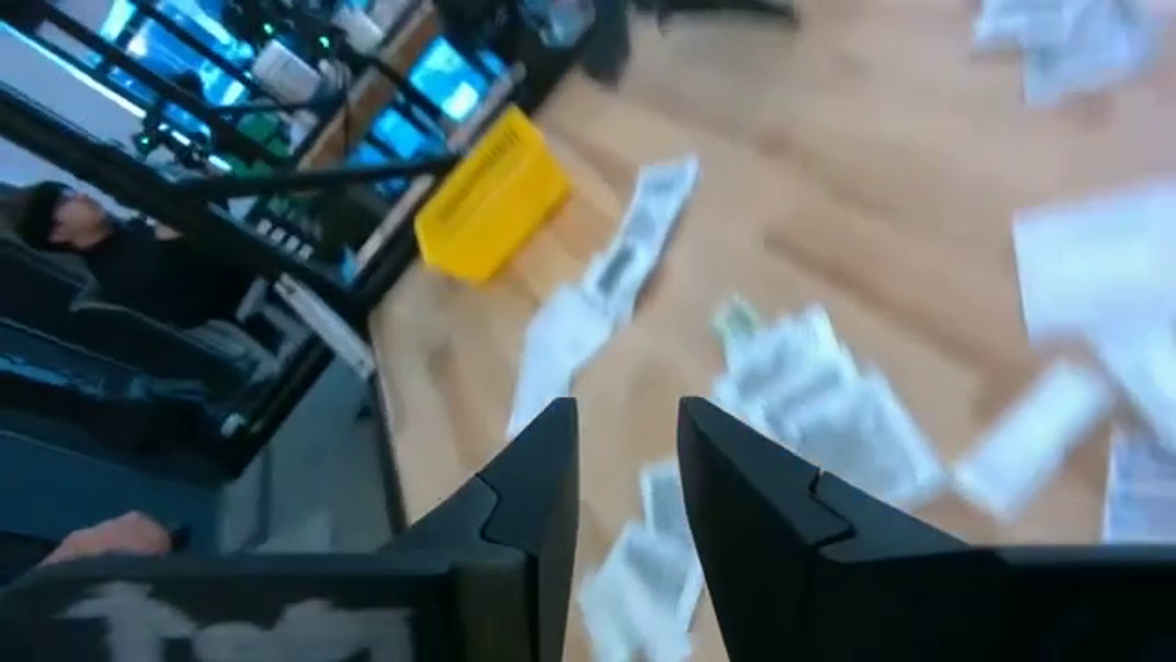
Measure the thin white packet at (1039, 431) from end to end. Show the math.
True size ≈ 6.4 cm
Opposite edges: (973, 503), (1094, 372)
Size in the image = √((1094 - 973)² + (503 - 372)²) = 178 px
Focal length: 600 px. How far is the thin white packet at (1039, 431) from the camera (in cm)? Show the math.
Distance = focal length × true size / size in the image = 600 × 6.4 / 178 = 21.6 cm
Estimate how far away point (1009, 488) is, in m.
0.215
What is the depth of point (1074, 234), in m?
0.241
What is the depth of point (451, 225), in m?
0.615
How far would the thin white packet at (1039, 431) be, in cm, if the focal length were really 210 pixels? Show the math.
Distance = focal length × true size / size in the image = 210 × 6.4 / 178 = 7.6 cm
